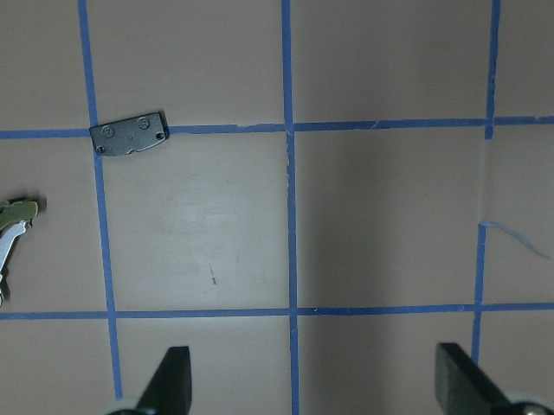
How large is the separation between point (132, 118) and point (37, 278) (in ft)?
0.819

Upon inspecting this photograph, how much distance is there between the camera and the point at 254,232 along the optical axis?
514 millimetres

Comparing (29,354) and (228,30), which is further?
(29,354)

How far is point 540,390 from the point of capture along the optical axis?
1.786 feet

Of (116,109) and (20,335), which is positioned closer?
(116,109)

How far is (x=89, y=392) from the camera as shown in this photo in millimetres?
554

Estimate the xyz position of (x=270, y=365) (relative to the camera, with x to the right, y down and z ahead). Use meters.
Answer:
(-0.012, 0.212, 0.543)

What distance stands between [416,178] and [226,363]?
1.147ft

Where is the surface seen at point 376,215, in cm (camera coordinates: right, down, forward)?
(12.2, 0.8, 50.8)

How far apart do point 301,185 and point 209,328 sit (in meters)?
0.227

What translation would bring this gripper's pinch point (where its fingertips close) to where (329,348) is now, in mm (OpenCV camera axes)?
(55, 130, 378)

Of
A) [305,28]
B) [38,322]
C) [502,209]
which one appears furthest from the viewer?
[38,322]

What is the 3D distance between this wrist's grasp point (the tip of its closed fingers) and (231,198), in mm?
361

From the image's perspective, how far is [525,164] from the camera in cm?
49.5

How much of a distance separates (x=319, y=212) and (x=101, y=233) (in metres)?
0.281

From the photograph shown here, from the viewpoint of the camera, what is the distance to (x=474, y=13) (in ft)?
1.532

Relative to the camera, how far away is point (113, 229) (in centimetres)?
51.6

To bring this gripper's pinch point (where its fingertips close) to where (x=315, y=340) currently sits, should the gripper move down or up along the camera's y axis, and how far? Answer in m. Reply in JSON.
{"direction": "down", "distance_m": 0.118}

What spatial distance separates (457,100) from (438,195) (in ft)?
0.383

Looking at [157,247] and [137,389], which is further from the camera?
[137,389]

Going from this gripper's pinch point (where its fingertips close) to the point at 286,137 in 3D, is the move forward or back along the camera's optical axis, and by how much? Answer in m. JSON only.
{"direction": "forward", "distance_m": 0.333}

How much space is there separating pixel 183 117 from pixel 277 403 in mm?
402

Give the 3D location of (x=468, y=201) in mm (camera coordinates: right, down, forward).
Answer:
(237, -10, 503)

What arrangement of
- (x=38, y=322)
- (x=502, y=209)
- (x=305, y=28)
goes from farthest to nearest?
1. (x=38, y=322)
2. (x=502, y=209)
3. (x=305, y=28)

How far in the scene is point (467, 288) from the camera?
52.2cm

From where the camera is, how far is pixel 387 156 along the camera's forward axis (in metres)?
0.495

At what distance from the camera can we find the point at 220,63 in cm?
48.0
